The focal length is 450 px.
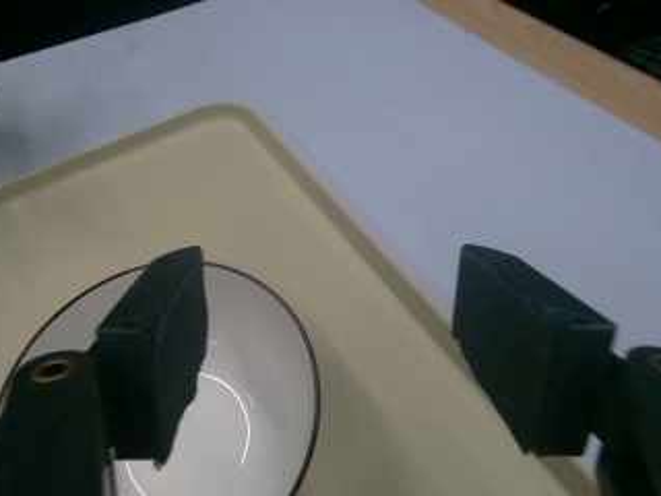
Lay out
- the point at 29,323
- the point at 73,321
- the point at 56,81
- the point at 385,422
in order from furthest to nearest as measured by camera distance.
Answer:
the point at 56,81 → the point at 29,323 → the point at 385,422 → the point at 73,321

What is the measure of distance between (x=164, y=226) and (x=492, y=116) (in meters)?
0.25

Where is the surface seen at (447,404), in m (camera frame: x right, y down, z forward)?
(0.054, 0.073, 0.216)

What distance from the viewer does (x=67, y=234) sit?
0.27 meters

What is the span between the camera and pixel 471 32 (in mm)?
449

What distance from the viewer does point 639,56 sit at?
159.6cm

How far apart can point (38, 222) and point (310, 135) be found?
0.640 ft

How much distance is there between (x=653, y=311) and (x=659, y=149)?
13.4 cm

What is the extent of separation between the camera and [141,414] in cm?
6.6

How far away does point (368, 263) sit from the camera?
0.849ft

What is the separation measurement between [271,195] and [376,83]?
14.6 cm

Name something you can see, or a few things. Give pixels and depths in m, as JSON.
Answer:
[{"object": "bowl", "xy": [257, 377], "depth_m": 0.209}]

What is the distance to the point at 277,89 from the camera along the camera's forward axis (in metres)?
0.36

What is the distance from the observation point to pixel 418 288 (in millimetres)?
239

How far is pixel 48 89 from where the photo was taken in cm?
36.0

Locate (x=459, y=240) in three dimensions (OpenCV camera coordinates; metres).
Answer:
(0.076, -0.004, 0.275)

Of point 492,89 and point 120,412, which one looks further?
point 492,89
